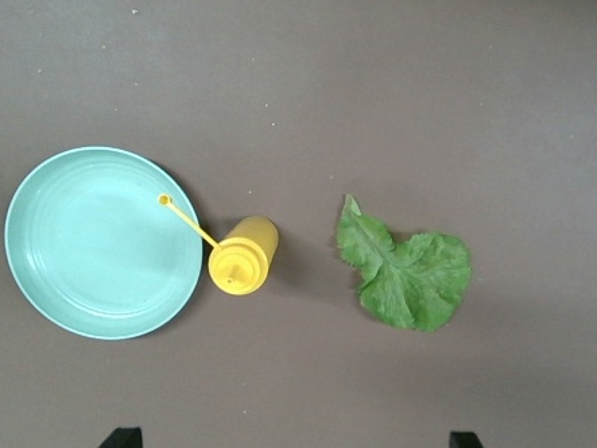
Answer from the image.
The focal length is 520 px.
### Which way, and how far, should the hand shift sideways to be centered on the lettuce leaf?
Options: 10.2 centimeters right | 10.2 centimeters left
10.2 centimeters right

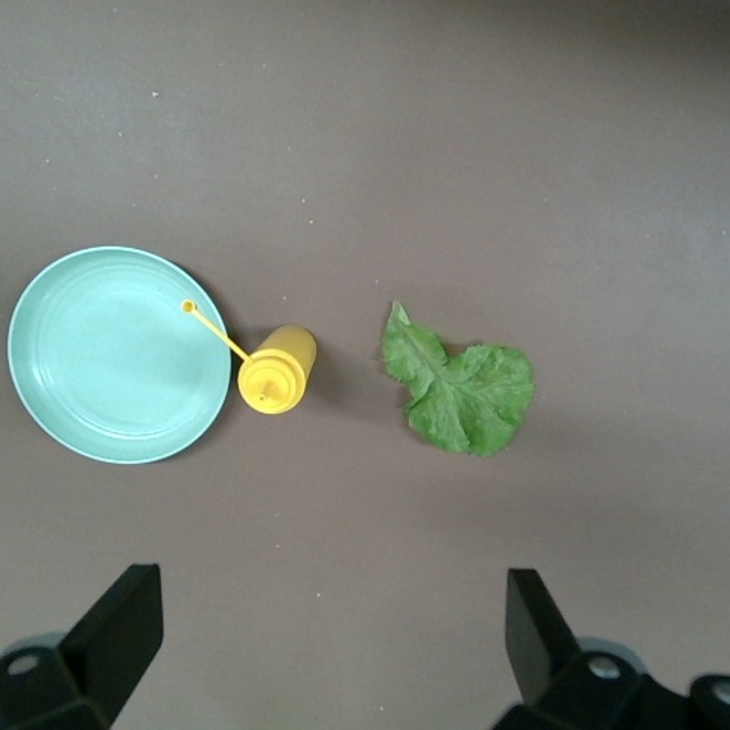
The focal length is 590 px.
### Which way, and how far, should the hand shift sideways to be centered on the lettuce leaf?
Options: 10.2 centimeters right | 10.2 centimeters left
10.2 centimeters right

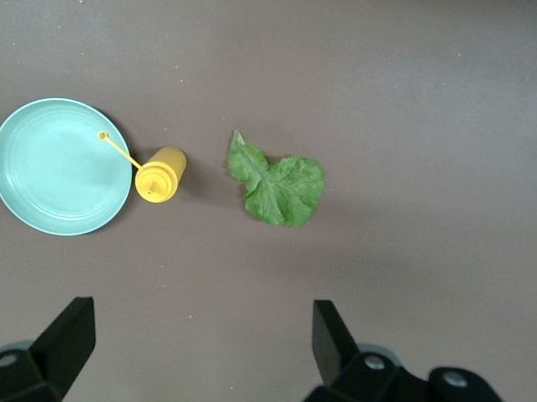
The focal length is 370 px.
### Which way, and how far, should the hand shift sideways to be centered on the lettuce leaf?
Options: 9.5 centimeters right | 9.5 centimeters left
9.5 centimeters right

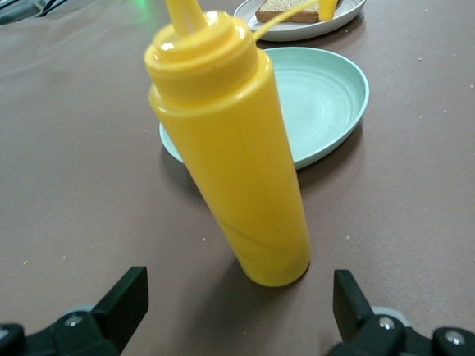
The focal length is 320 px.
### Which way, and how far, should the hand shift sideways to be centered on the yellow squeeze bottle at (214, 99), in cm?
0.6 centimeters left.

